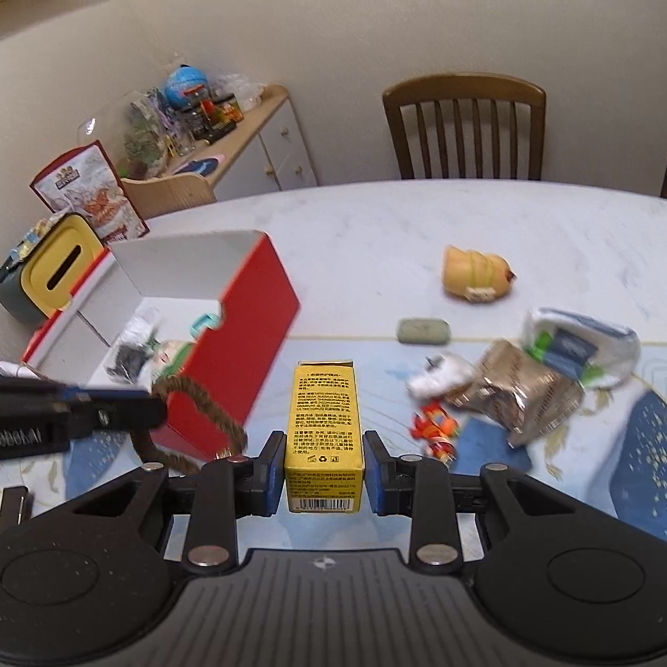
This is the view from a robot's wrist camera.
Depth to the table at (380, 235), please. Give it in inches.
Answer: Around 18 inches.
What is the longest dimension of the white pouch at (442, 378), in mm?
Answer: 53 millimetres or so.
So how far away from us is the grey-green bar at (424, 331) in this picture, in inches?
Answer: Around 14 inches.
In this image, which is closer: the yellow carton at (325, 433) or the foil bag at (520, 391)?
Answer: Pretty sure it's the yellow carton.
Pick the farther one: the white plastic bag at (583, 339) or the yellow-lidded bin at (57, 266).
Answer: The yellow-lidded bin is deeper.
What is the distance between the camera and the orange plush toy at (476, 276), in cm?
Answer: 34 centimetres or so.
